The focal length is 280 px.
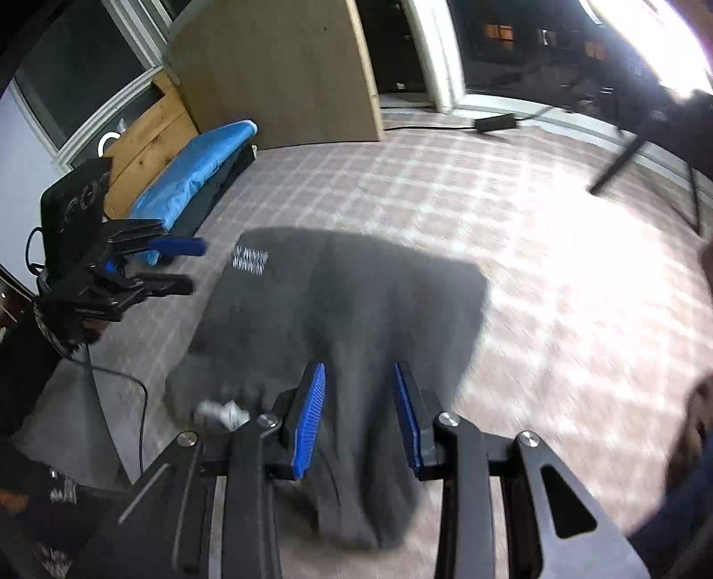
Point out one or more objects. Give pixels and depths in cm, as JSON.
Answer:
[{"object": "checked beige carpet", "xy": [512, 232], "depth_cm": 26.5}, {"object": "blue padded bench", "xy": [195, 164], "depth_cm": 41.1}]

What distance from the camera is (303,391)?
91 millimetres

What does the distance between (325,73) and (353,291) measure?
14.56 inches

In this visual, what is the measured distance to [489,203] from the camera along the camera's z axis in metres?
0.294

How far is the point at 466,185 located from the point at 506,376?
24.8cm

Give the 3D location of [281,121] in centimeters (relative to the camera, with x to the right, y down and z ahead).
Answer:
(-15.1, -34.8, 45.2)

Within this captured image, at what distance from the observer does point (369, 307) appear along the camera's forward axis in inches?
8.75

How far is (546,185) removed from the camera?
280 mm

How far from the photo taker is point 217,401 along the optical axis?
22.3 cm

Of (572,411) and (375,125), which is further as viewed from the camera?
(375,125)

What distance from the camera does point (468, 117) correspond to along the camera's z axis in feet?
1.333

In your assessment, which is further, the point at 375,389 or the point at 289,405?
the point at 375,389

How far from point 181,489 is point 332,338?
179 millimetres

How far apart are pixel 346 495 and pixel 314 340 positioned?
0.129 m

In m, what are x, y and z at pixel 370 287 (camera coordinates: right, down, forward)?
(0.011, -0.007, 0.230)

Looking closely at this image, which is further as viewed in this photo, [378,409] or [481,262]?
[481,262]

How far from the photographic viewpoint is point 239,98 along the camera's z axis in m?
0.421

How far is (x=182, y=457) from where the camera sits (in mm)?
53
